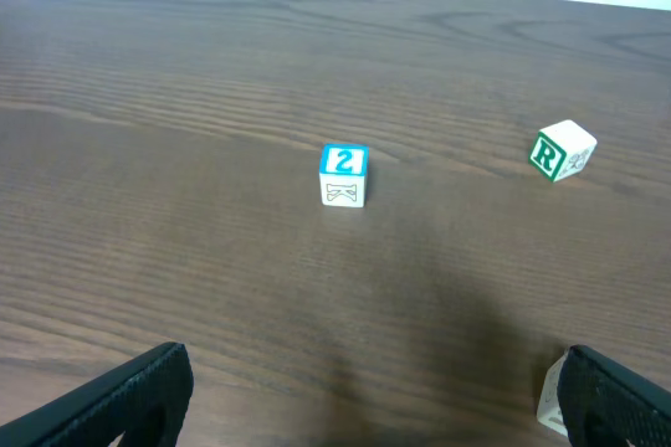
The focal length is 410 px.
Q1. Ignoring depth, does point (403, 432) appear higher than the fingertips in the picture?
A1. No.

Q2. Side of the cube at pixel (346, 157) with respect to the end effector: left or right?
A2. Left.

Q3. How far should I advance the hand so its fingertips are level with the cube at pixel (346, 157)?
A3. Roughly 0.186 metres.

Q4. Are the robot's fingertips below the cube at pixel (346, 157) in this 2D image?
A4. Yes.

